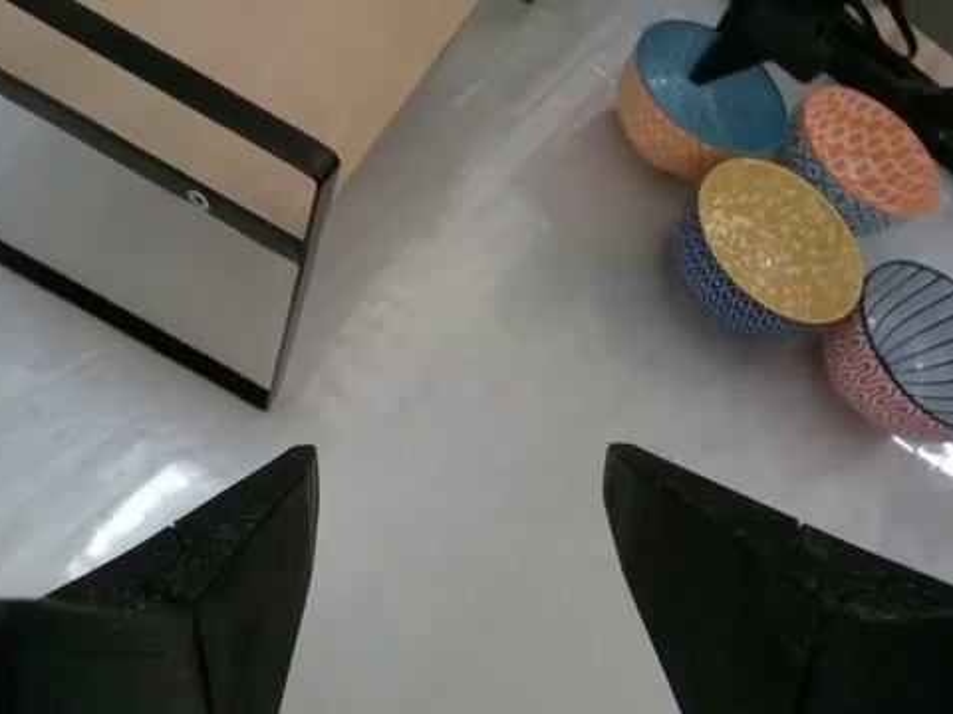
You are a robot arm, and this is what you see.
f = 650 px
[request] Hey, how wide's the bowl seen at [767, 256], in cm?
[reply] I'd put it at 11.9 centimetres.
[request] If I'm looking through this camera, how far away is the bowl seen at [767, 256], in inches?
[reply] The camera is 16.6 inches from the bowl seen at [767, 256].
